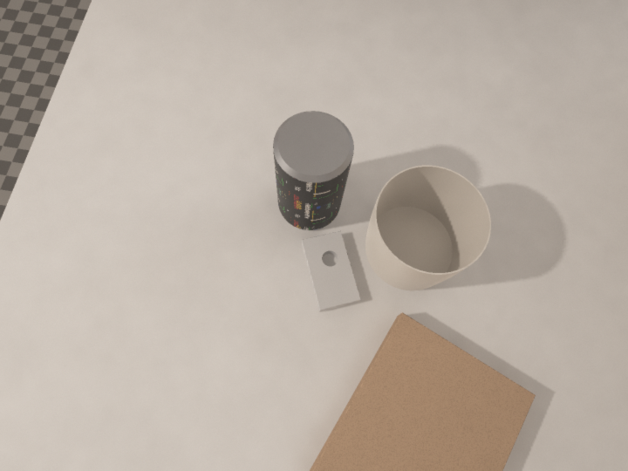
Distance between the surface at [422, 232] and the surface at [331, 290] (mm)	116
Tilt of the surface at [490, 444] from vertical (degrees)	90
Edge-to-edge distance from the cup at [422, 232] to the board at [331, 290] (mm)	19
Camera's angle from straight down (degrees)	19
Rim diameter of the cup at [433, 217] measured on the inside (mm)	98
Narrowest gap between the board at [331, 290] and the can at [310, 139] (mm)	9
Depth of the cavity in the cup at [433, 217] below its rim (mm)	83
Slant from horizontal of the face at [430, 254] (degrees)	0
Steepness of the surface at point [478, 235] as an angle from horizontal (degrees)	88
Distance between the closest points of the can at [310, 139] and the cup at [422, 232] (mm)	31
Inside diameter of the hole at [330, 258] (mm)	16
